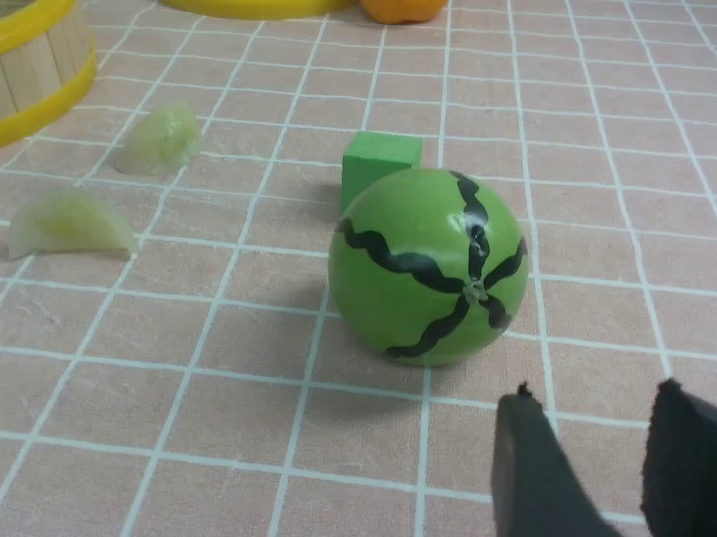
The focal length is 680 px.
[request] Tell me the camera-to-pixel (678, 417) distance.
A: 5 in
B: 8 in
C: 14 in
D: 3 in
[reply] A
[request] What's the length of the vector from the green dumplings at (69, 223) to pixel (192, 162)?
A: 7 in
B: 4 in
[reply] B
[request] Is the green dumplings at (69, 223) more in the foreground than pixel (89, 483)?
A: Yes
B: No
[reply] B
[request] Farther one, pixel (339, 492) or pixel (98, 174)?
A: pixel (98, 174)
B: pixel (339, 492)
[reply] A
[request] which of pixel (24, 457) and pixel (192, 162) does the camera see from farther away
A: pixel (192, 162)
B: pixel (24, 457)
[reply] A
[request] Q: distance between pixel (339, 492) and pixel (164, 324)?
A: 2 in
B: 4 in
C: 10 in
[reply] B
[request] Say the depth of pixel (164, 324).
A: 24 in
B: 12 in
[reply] B
